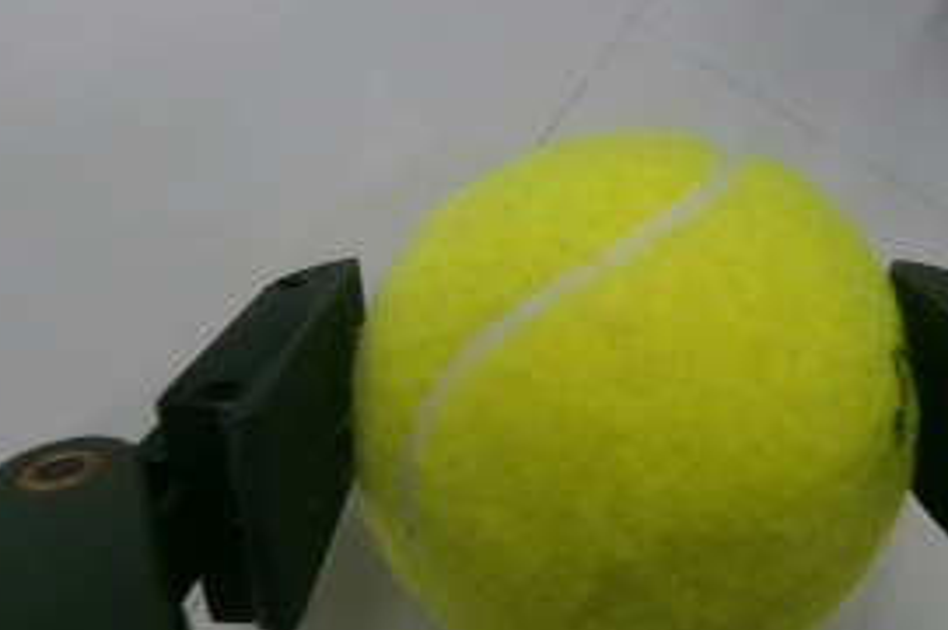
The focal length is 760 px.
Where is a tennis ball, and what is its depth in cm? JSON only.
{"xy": [631, 411], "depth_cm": 6.7}
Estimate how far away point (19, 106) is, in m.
0.125
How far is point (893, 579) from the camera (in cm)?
13.0
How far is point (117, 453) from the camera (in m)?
0.072
